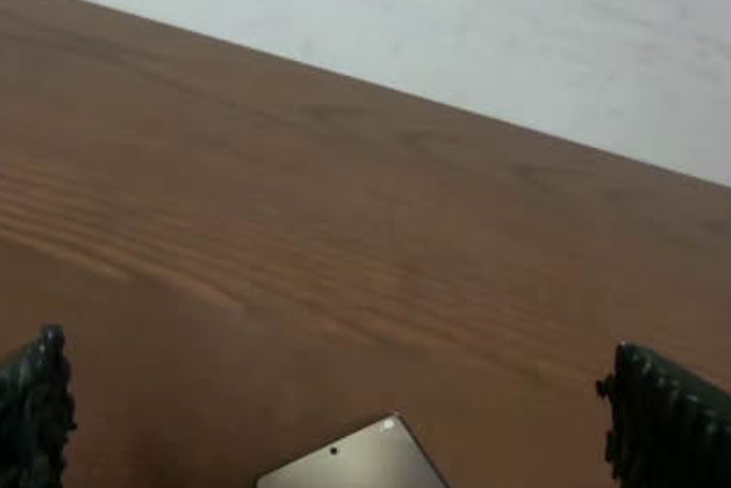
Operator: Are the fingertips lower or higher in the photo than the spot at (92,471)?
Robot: higher
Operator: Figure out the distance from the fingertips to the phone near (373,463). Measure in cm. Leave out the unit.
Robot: 18.2
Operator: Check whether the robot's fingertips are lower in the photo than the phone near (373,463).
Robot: no
